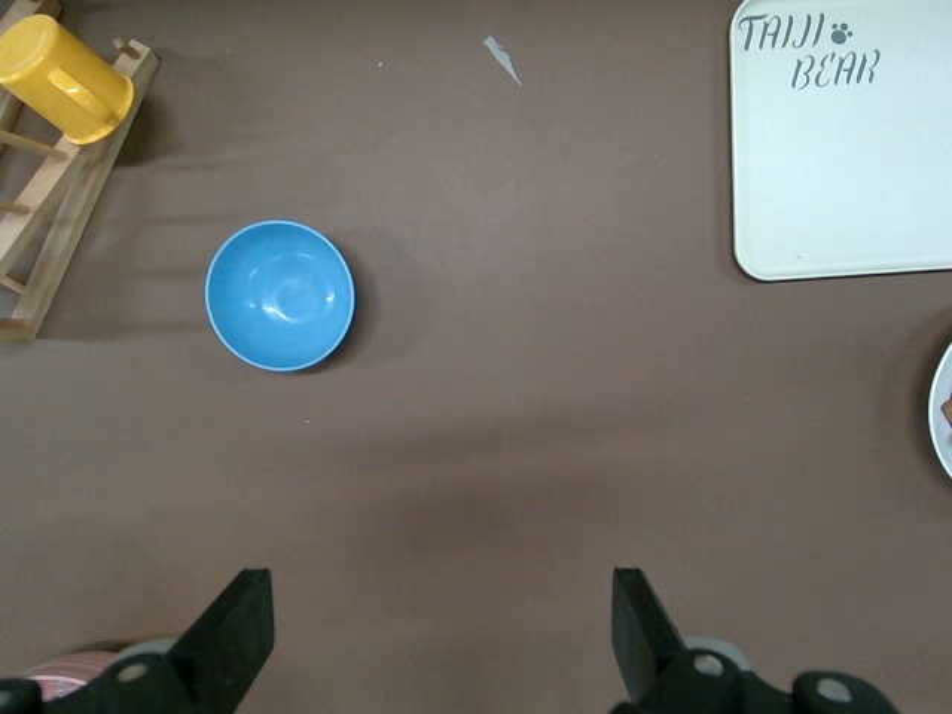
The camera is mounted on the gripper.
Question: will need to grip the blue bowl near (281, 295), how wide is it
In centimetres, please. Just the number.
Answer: 13.3

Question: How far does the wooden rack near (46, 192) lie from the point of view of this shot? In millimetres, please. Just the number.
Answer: 503

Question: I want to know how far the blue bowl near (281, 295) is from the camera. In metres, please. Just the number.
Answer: 0.550

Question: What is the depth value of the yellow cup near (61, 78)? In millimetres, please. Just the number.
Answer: 449

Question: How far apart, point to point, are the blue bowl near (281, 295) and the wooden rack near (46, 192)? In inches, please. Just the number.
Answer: 8.5

